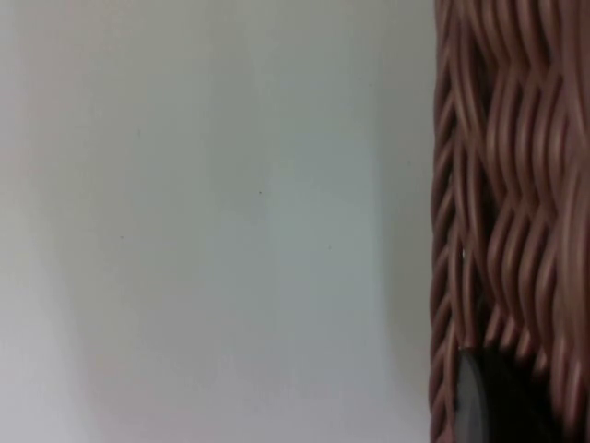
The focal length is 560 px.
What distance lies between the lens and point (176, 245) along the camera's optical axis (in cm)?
24.2

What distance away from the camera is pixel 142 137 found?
230 mm

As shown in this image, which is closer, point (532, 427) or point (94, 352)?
point (532, 427)

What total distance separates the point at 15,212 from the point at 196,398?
0.110 metres

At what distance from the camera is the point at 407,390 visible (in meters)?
0.300

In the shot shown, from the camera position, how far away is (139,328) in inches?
9.51

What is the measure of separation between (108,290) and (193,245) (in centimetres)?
3.9

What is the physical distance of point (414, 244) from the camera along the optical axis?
0.288 meters

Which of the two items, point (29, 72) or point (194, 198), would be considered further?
point (194, 198)

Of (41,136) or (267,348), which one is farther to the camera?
(267,348)

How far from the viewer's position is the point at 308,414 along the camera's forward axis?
280 millimetres

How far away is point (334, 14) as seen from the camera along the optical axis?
25.2 centimetres

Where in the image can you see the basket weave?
[501, 211]

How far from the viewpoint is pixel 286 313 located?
0.267 meters

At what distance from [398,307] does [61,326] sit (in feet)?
0.522

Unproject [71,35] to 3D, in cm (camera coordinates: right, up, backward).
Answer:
(-8.6, 7.4, -21.5)

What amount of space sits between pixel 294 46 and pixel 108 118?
0.280ft

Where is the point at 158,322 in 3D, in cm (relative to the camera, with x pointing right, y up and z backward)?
(-6.1, -3.9, -24.4)
